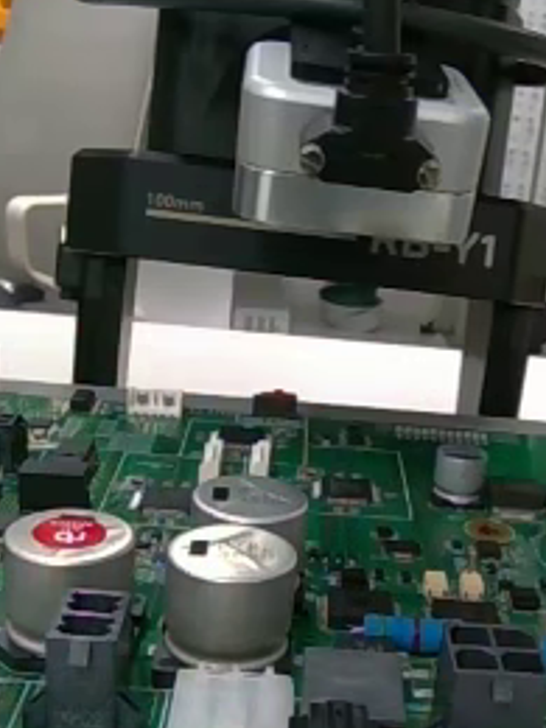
How far away from the viewer does the spot at pixel column 200, row 662 sit?
Answer:
153 millimetres from the camera.
How far away from the viewer does the spot at pixel column 49, row 18 sit?
Answer:
1954 millimetres from the camera.
How far away from the viewer does the spot at pixel column 452, row 519 sit?
Answer:
212 millimetres from the camera.
How far away from the viewer does the spot at pixel column 287, row 250 sit?
Answer:
251 millimetres from the camera.
How far away from the viewer does the spot at pixel column 301, row 707 sit?
Answer:
131 millimetres from the camera.
How far away from the viewer does the spot at pixel column 334, row 194 sit?
Answer:
203 millimetres from the camera.
Need depth of the spot at pixel column 247, row 659 from the camera.
Answer:
Somewhere near 153 millimetres.
